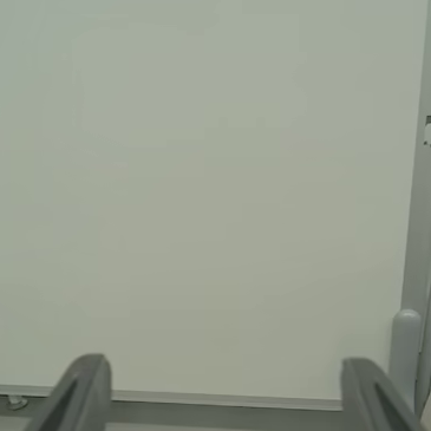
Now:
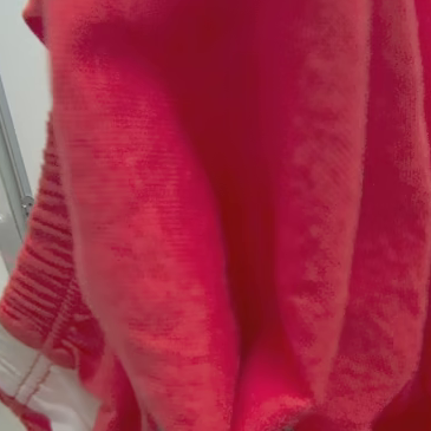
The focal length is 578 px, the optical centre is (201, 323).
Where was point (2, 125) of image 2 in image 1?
out of view
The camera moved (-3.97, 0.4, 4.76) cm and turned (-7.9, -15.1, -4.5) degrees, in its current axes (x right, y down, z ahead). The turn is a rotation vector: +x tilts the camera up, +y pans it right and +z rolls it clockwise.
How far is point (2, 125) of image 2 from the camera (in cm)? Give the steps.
Same point in image 1: out of view, so can't triangulate
Depth ≈ 100.5 cm
